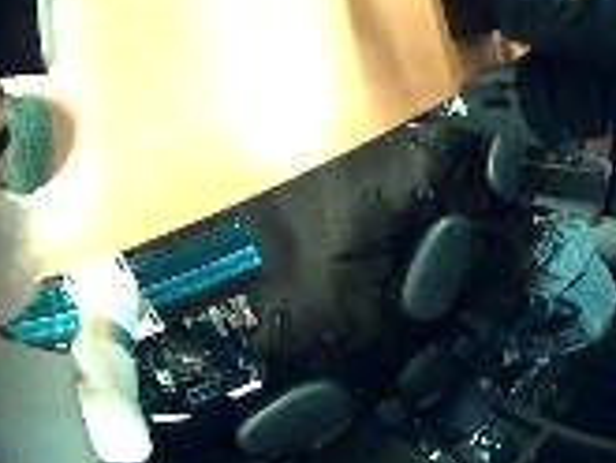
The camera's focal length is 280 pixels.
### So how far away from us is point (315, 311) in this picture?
1.70 meters from the camera.

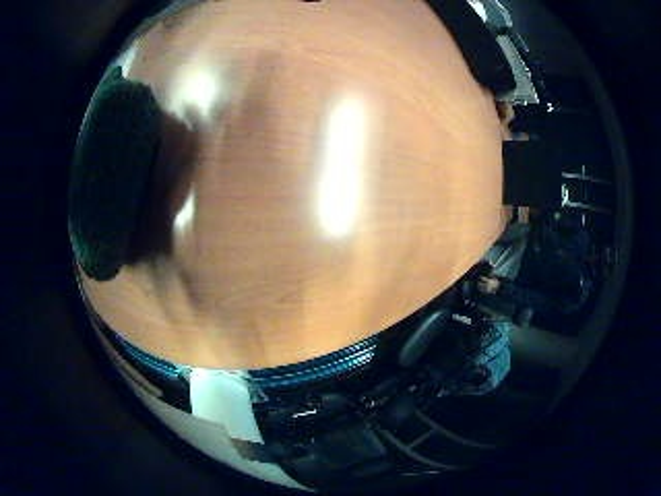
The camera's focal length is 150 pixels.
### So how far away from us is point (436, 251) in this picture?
0.21 meters from the camera.

